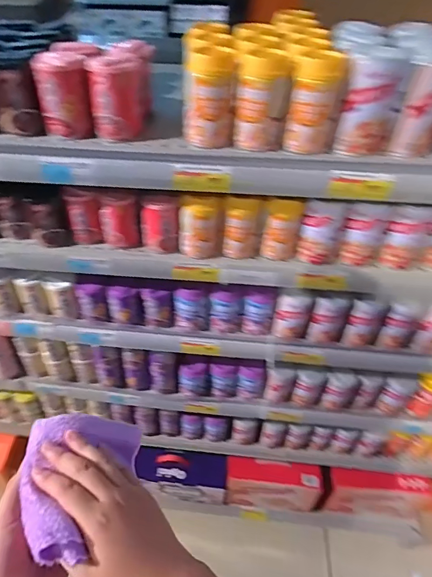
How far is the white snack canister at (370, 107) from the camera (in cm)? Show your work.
Opposite edges: (382, 45), (361, 156)
Actual size ≈ 14.4 cm
Apparent size = √((382 − 361)² + (156 − 45)²) = 113 px
Focal length ≈ 410 px
Depth = focal length × actual size ÷ apparent size = 410 × 14.4 ÷ 113 = 52.2 cm
